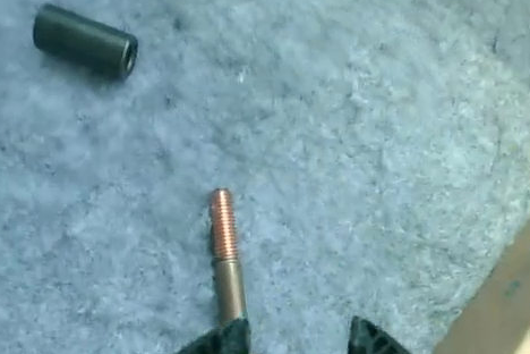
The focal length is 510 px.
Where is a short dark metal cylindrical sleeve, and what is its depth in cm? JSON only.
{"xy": [105, 49], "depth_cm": 19.1}
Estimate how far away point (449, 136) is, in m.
0.23
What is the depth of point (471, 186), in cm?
22.7
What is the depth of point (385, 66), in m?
0.23
